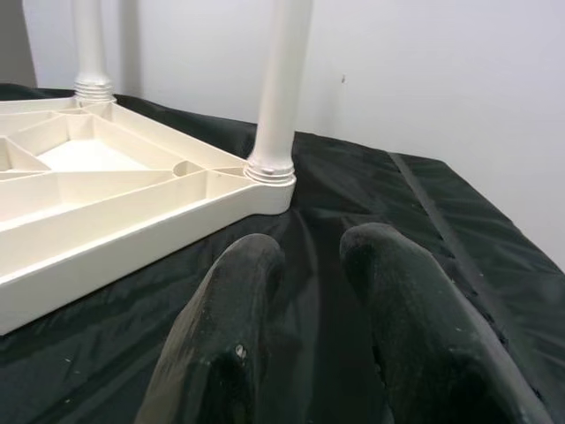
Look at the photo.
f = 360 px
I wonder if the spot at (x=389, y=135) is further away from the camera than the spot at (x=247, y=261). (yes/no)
yes

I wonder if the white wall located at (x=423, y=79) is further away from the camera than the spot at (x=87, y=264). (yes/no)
yes

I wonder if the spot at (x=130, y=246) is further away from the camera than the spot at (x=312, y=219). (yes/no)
no

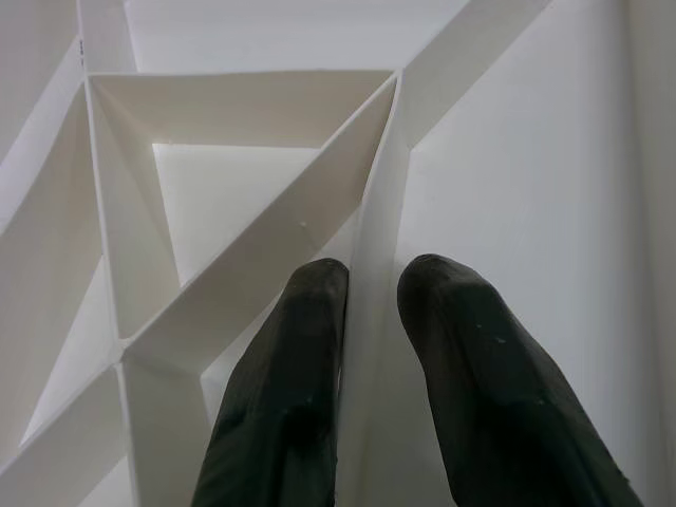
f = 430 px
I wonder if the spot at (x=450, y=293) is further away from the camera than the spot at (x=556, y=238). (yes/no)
no

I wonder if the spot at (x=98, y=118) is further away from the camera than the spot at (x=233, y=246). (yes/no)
yes

